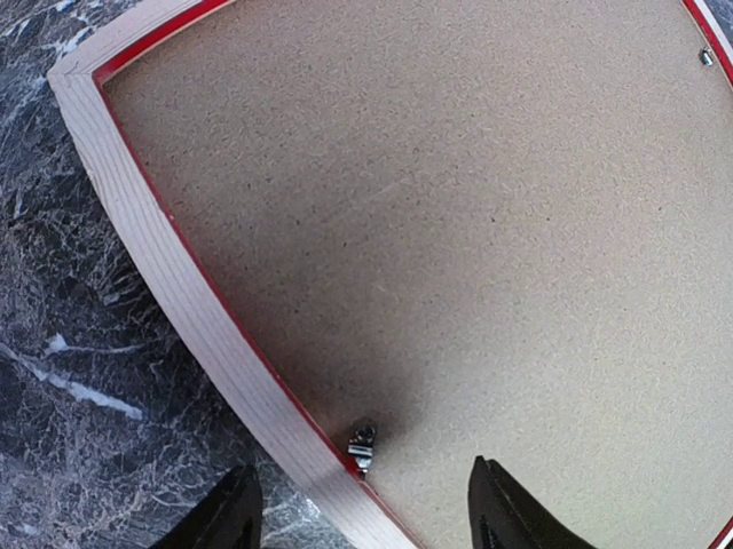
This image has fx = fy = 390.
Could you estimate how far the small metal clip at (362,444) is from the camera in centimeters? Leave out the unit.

12.1

